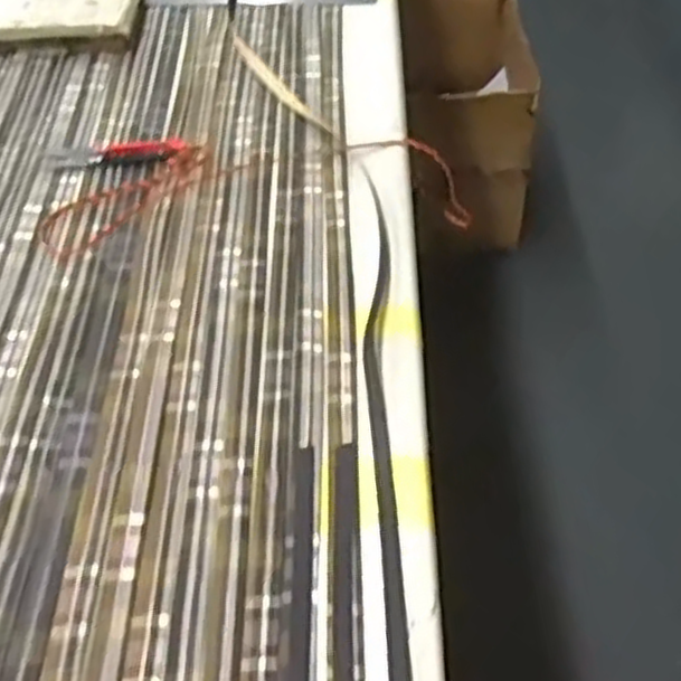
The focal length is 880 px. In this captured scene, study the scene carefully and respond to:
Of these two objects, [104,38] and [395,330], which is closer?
[395,330]

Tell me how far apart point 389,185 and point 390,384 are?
162 millimetres

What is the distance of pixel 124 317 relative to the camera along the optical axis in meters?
0.530

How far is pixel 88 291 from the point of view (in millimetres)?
545

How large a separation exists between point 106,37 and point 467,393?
40.03 inches

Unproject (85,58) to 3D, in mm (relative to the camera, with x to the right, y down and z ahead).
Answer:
(-208, -230, 714)

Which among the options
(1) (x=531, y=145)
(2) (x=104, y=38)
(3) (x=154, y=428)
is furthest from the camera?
(1) (x=531, y=145)

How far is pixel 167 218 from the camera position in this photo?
22.90 inches

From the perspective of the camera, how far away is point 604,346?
64.85 inches

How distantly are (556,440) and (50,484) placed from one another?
1.261 m

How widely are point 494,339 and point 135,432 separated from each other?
46.30 inches

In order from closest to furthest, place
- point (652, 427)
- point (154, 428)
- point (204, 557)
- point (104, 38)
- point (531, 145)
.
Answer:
point (204, 557), point (154, 428), point (104, 38), point (531, 145), point (652, 427)

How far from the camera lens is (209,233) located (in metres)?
0.573

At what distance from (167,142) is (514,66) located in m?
1.217

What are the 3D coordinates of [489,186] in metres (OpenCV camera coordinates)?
(0.258, -0.267, 1.493)

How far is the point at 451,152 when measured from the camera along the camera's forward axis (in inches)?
56.46

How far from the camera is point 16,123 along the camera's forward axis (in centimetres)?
66.5

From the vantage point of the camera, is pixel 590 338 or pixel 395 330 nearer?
pixel 395 330

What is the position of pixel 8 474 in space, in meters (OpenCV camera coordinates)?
(-0.167, 0.067, 0.461)

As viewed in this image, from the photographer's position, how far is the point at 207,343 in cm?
51.2

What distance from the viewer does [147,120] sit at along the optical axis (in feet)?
2.162

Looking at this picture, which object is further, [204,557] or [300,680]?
[204,557]

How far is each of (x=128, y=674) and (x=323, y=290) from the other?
0.235m
